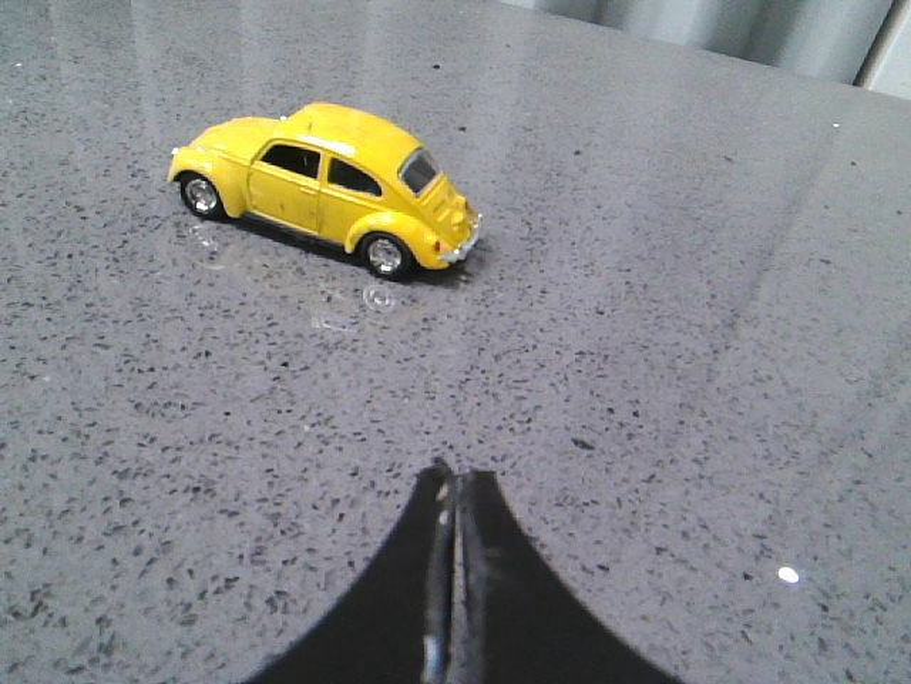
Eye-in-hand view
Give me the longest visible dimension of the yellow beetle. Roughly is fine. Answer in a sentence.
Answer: Along its longest axis, the yellow beetle measures 4 in.
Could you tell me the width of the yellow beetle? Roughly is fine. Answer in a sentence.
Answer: A gripper closing on the yellow beetle needs an opening of about 2 in.
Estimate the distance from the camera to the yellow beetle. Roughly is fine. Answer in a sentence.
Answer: The depth of the yellow beetle is 9 in.
